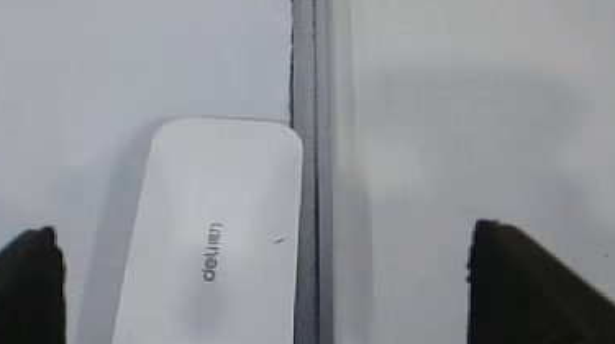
> Locate a white eraser and estimate the distance from the camera (cm). Return JSON.
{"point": [210, 289], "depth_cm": 27.7}
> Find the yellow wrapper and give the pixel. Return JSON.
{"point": null}
